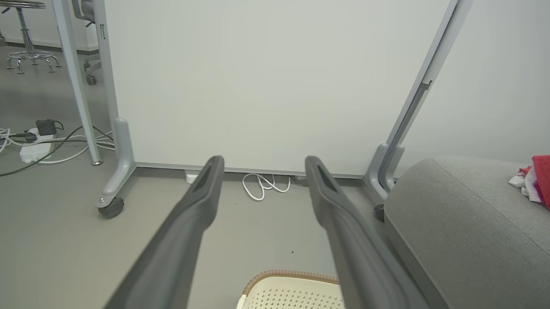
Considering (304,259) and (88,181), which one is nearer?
(304,259)

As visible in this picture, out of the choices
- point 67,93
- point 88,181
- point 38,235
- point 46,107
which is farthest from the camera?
point 67,93

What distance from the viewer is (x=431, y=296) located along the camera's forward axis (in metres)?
0.508

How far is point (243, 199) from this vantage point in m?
0.799

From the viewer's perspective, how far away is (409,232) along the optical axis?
23.18 inches

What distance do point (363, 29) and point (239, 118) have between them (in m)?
0.465

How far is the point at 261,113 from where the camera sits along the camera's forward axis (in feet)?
2.359

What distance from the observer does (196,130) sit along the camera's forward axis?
720mm

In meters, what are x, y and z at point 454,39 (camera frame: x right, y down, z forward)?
(0.582, -0.375, 0.669)

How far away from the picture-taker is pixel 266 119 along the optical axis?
0.736 m

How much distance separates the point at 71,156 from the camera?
828mm

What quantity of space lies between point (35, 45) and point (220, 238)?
123.98 inches

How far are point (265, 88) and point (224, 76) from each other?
5.03 inches

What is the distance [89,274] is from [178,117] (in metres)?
0.470

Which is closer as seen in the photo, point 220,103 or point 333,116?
point 220,103

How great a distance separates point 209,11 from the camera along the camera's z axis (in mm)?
546

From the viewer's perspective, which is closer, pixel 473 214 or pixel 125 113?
pixel 473 214

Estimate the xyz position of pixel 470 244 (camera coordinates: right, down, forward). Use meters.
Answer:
(0.396, 0.183, 0.433)

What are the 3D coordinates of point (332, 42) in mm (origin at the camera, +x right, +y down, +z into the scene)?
(172, -336, 632)

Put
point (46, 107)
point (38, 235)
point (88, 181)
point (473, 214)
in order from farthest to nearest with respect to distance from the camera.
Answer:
point (46, 107) → point (88, 181) → point (38, 235) → point (473, 214)

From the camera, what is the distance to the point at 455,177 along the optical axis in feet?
1.694

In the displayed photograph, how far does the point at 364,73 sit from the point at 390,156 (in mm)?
387

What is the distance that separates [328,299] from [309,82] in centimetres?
58.3
